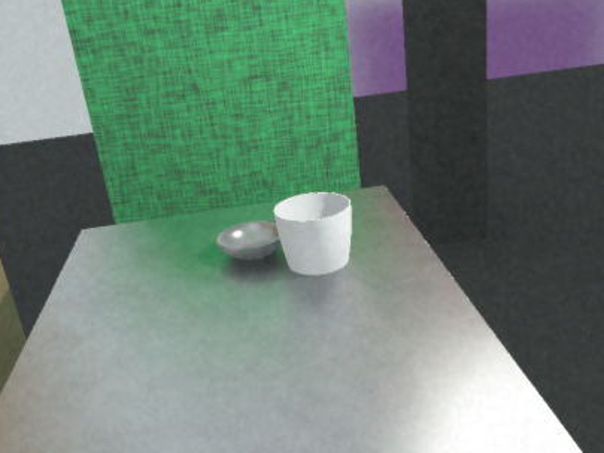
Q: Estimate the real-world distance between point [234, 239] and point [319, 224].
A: 22.2 cm
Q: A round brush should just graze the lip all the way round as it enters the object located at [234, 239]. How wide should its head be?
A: 11.0 cm
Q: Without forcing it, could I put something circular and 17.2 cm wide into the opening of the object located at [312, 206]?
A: Nope
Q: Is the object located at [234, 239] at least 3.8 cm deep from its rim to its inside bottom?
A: Nope
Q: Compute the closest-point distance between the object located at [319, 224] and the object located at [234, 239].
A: 1.2 cm
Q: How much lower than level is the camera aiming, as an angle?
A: 22°
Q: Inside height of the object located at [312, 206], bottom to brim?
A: 8.5 cm
